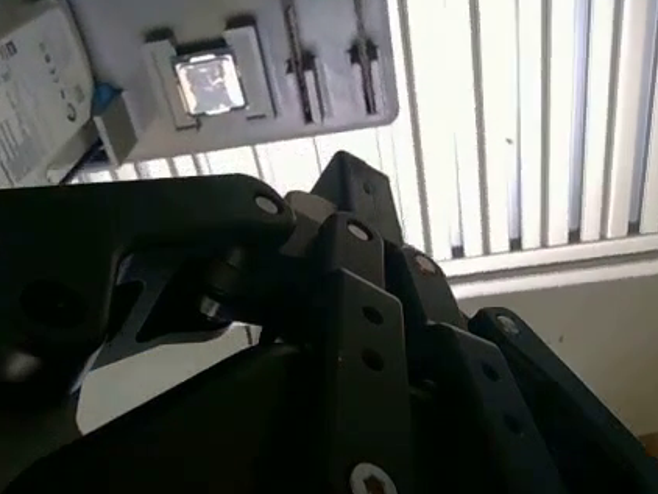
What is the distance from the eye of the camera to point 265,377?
8.1cm

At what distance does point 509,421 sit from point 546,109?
1.060ft

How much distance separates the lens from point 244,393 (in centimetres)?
7.8

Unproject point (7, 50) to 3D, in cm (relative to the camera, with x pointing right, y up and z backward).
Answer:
(-14.4, 8.8, -27.0)

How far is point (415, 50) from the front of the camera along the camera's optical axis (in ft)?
1.141

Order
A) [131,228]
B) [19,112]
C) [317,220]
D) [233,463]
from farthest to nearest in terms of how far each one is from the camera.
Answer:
[19,112] → [317,220] → [131,228] → [233,463]

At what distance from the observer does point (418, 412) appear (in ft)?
0.294

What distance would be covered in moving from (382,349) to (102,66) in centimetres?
31.8

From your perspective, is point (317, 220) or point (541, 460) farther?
point (317, 220)

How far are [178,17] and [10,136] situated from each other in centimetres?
11.5

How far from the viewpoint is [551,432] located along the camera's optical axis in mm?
100

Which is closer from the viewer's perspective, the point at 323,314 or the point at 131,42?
the point at 323,314

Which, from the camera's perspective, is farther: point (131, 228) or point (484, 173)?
point (484, 173)

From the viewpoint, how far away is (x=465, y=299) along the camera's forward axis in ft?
1.499

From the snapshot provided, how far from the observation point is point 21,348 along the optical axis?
67 mm

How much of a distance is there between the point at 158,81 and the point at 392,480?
0.318 m

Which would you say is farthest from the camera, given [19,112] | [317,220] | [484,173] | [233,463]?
[484,173]

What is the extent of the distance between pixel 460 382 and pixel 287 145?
0.310 meters

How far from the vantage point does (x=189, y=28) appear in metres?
0.334

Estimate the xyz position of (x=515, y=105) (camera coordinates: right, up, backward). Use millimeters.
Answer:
(113, 86, -367)

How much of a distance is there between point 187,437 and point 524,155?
35.4 cm

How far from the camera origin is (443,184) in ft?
1.308

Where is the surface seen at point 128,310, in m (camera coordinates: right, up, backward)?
(-0.030, -0.010, -0.094)
